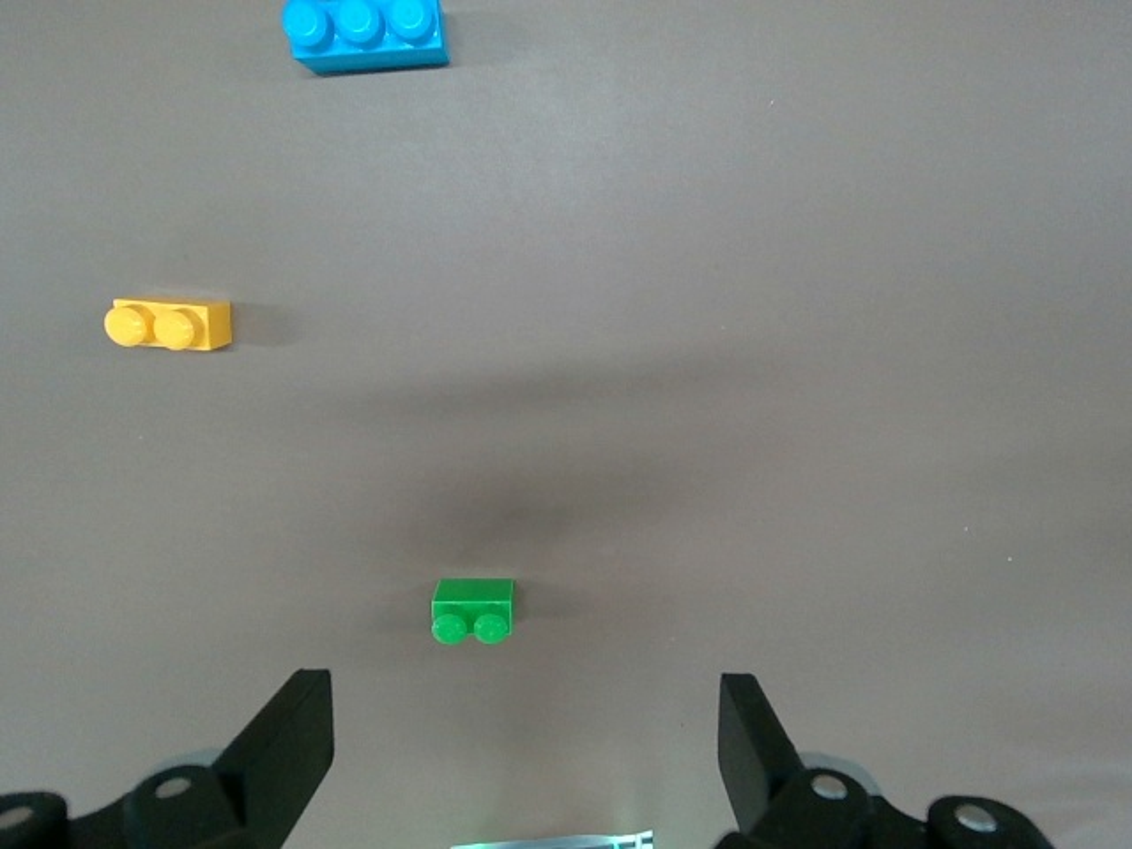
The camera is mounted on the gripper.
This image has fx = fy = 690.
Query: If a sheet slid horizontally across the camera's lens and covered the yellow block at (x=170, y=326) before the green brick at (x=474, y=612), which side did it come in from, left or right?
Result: left
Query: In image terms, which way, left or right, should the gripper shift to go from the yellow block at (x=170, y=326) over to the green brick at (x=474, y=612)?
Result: right
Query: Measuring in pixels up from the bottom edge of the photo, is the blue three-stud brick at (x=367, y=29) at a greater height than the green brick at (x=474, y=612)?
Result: yes
